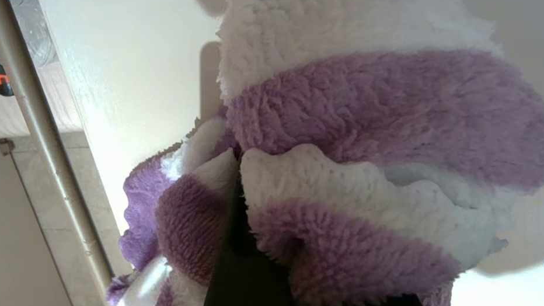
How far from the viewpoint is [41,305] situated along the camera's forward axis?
1.291 metres

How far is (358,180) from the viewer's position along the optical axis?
8.2cm

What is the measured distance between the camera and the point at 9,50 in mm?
172

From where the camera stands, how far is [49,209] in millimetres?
1253

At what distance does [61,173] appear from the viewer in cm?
19.7

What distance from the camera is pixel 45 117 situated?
188mm

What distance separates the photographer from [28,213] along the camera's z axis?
1.263 meters

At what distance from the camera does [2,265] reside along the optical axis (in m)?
1.158

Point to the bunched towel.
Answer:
[376,121]
